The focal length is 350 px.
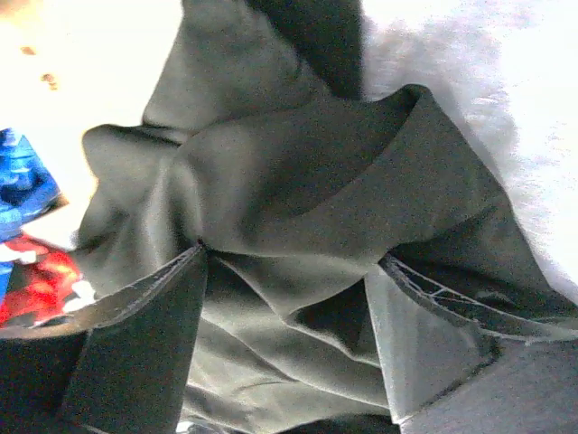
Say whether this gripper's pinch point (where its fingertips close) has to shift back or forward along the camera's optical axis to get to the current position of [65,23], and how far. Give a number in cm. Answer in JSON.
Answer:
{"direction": "forward", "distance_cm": 10.4}

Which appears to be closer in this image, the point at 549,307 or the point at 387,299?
the point at 387,299

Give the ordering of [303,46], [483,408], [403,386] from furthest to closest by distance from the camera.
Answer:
[303,46] → [403,386] → [483,408]

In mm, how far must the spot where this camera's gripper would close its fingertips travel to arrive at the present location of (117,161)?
89

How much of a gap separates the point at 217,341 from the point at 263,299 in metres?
0.059

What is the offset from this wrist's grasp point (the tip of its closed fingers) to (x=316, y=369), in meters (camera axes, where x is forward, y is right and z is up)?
(0.003, 0.014, -0.049)

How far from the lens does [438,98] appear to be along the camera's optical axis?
0.129m

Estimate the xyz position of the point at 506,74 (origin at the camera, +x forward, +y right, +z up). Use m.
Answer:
(0.113, 0.071, 0.047)

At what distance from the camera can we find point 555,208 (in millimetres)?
124

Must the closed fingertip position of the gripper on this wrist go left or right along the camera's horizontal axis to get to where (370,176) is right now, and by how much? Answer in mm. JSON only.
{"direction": "right", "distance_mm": 28}

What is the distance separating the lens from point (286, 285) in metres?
0.130

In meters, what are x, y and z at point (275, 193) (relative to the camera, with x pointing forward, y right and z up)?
(0.122, -0.004, 0.009)

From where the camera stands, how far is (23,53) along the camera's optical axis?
9.34 inches

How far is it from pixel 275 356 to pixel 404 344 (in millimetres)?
81

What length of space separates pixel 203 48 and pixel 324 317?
116 mm

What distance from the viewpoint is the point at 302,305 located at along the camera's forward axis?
0.131 metres

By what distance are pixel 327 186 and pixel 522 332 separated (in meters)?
0.072

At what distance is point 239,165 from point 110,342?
0.075 m

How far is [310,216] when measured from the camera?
117mm

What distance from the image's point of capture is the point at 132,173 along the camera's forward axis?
0.531 feet

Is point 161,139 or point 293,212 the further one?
point 161,139

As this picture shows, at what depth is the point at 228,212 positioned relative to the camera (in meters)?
0.124

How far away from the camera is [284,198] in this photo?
4.82 inches

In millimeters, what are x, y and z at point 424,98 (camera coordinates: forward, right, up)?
(120, 46, 41)

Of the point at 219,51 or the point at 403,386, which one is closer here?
the point at 403,386

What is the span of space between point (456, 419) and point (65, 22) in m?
0.324

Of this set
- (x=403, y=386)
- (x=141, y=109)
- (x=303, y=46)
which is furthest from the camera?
(x=141, y=109)
